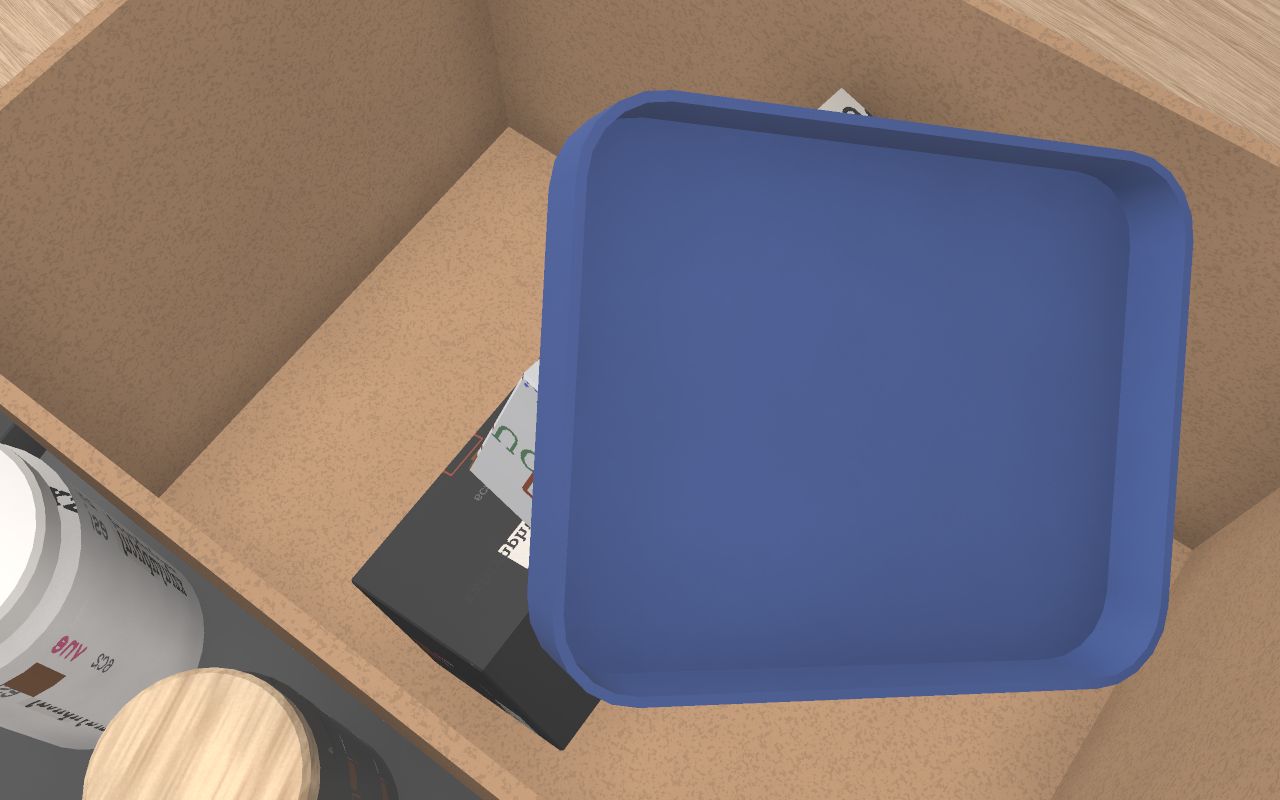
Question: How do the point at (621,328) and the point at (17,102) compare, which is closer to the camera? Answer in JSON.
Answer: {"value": "point at (621,328)"}

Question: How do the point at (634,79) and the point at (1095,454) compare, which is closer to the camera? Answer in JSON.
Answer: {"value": "point at (1095,454)"}

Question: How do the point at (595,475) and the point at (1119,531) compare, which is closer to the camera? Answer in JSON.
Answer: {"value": "point at (595,475)"}

